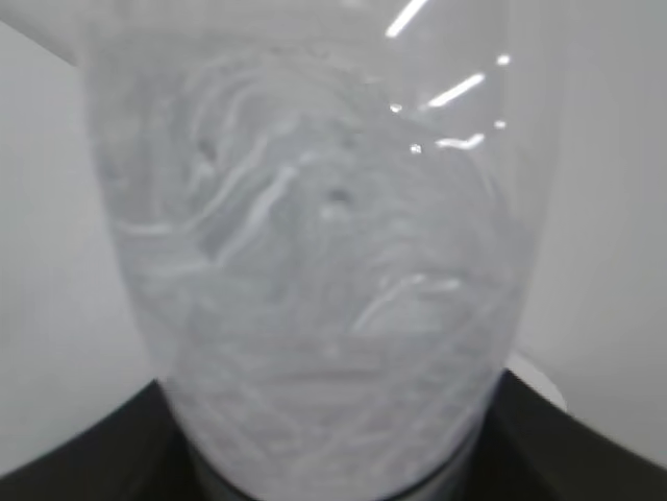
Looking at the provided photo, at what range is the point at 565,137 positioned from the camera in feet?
1.29

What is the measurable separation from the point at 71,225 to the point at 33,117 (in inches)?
4.16

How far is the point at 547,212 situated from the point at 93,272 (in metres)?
0.34

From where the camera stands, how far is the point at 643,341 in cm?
46.9

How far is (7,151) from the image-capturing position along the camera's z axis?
32.6 cm

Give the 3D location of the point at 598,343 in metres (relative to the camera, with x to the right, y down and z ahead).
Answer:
(0.245, 0.105, 0.481)

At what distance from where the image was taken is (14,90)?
371 mm

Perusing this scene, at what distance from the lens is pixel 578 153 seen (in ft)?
1.31

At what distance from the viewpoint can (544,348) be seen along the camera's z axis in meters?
0.50

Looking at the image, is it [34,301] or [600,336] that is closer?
[34,301]

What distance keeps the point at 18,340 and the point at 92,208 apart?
0.358 ft

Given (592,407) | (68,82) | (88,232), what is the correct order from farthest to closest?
(592,407), (68,82), (88,232)

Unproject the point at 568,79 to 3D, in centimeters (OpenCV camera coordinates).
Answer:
(16.7, -10.9, 37.0)

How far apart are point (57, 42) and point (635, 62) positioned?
44.7 cm

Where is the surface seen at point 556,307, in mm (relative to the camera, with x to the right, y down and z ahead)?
(202, 70, 473)

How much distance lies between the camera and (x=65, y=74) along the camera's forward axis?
0.42 metres

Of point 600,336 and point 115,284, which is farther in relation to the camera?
point 600,336

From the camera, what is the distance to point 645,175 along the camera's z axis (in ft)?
1.31

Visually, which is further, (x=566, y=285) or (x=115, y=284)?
(x=566, y=285)

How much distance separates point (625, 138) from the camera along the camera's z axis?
389 mm

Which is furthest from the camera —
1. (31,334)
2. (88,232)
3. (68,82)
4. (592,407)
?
(592,407)

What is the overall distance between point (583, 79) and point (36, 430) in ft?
1.29

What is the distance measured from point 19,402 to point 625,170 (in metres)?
0.42
